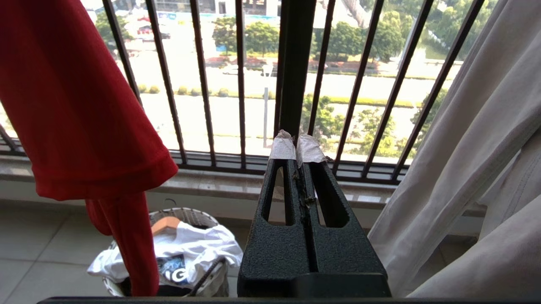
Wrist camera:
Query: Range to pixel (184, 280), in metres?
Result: 0.765 m or so.
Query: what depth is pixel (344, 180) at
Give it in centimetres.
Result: That's 109.8 cm.
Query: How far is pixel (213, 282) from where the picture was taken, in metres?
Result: 0.777 m from the camera.
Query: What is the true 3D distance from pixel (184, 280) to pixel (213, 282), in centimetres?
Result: About 8.0 cm.
